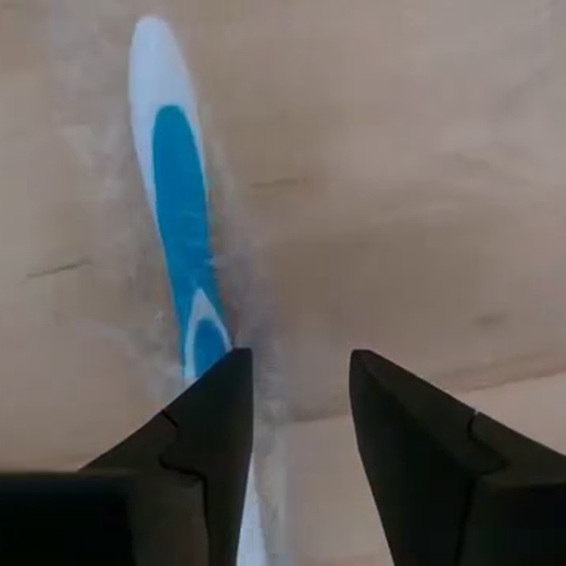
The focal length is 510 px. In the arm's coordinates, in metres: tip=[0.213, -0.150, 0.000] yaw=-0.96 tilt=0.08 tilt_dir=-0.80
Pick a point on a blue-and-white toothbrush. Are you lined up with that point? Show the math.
Blue-and-white toothbrush: pixel (175, 187)
Where the gripper would land: (292, 340)
Error right in the picture: about -0.027 m
Error up in the picture: about 0.038 m
Picture right, in the arm's axes = (cos(yaw), sin(yaw)) = (cos(-0.96), sin(-0.96)) = (0.574, -0.819)
Picture up, in the arm's axes = (-sin(yaw), cos(yaw)) = (0.819, 0.574)
Move = error right * picture right + error up * picture up = -0.027 * (0.574, -0.819) + 0.038 * (0.819, 0.574) = (0.016, 0.044) m
Goal = tip + move = (0.213, -0.150) + (0.016, 0.044) = (0.229, -0.106) m
Length of the move = sqrt(0.016^2 + 0.044^2) = 0.047 m
Lined up (within 0.02 m)? 0.047 >= 0.02, so no
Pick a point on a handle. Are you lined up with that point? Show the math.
Handle: pixel (202, 340)
Where the gripper would land: (292, 340)
Error right in the picture: about -0.023 m
Error up in the picture: about 0.000 m
Picture right, in the arm's axes = (cos(yaw), sin(yaw)) = (cos(-0.96), sin(-0.96)) = (0.574, -0.819)
Picture up, in the arm's axes = (-sin(yaw), cos(yaw)) = (0.819, 0.574)
Move = error right * picture right + error up * picture up = -0.023 * (0.574, -0.819) + 0.000 * (0.819, 0.574) = (-0.013, 0.019) m
Goal = tip + move = (0.213, -0.150) + (-0.013, 0.019) = (0.200, -0.131) m
Length of the move = sqrt((-0.013)^2 + 0.019^2) = 0.023 m
Lined up (within 0.02 m)? 0.023 >= 0.02, so no
